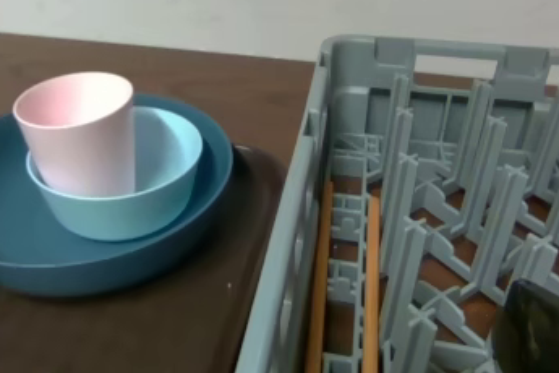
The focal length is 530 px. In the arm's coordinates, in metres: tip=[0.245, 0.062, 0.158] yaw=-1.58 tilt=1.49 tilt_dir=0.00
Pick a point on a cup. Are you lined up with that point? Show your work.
Cup: at (72, 111)
Where the gripper would land if lowered straight down: below the picture
Error right in the picture ≈ -0.114 m
Error up in the picture ≈ 0.253 m
Picture right, in the arm's axes = (cos(yaw), sin(yaw)) = (cos(-1.58), sin(-1.58)) = (-0.009, -1.000)
Picture up, in the arm's axes = (-sin(yaw), cos(yaw)) = (1.000, -0.009)
Move = error right * picture right + error up * picture up = -0.114 * (-0.009, -1.000) + 0.253 * (1.000, -0.009) = (0.254, 0.112) m
Goal = tip + move = (0.245, 0.062) + (0.254, 0.112) = (0.499, 0.174) m
Length of the move = sqrt(0.254^2 + 0.112^2) = 0.278 m
Lined up (within 0.02 m)? 0.278 >= 0.02, so no
